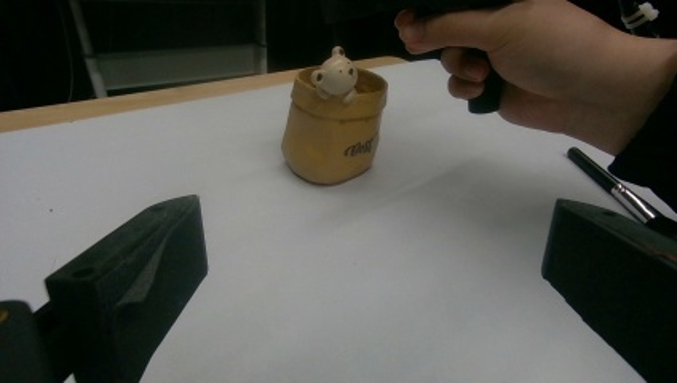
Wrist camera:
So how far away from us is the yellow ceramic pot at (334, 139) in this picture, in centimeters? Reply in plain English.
In this image, the depth of the yellow ceramic pot at (334, 139) is roughly 26.5cm.
